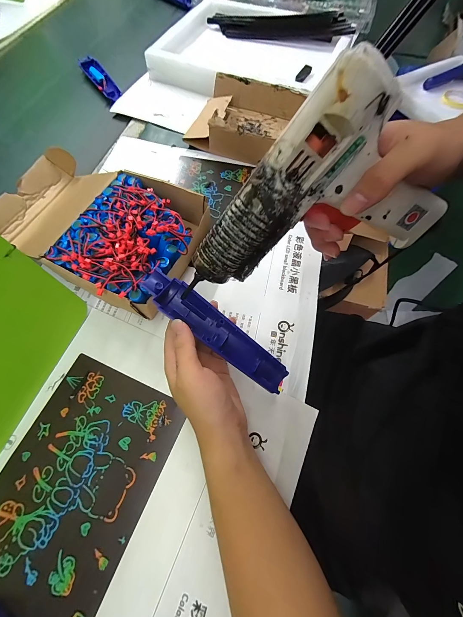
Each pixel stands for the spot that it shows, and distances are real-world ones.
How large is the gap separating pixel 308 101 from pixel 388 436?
0.389m

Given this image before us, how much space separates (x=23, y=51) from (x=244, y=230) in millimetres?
815

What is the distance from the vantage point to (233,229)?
196 mm

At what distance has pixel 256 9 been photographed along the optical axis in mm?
559

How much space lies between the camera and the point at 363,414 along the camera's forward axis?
1.247 feet

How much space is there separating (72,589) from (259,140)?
0.549 m

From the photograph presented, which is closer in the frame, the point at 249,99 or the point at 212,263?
the point at 212,263

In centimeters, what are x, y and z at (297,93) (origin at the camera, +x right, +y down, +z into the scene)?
(11.0, -36.5, 44.4)

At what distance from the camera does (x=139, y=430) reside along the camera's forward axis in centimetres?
27.0

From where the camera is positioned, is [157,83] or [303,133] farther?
[157,83]

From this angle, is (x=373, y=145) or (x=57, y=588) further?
(x=57, y=588)

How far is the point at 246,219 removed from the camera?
19.0 centimetres

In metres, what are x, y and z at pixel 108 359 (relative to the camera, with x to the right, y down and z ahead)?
(-0.144, 0.059, 0.298)

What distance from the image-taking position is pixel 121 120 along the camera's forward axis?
47.7cm

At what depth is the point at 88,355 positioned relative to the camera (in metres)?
0.297

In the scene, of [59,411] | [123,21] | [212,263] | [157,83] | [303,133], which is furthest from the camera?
[123,21]

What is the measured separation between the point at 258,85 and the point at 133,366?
50.4cm

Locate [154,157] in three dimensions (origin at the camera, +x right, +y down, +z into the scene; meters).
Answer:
(-0.134, -0.258, 0.437)

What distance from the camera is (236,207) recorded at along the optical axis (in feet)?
0.627

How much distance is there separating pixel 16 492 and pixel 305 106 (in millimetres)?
399

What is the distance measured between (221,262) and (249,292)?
0.131 metres

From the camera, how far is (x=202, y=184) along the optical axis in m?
0.415

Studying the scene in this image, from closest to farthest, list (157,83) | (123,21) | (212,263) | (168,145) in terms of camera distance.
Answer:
(212,263) → (168,145) → (157,83) → (123,21)
